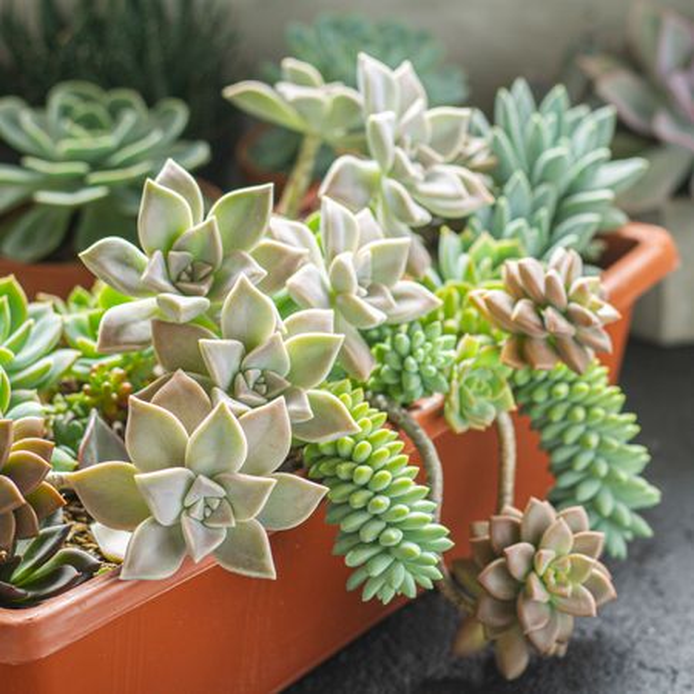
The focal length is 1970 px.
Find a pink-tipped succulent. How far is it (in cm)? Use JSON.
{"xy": [531, 583], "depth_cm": 77.7}
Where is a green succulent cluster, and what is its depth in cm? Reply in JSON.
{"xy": [378, 505], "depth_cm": 73.9}
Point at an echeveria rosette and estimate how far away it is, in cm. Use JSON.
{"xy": [198, 483], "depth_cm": 70.1}
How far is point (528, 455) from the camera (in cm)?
89.4
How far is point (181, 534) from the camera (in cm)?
71.3
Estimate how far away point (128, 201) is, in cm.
99.5
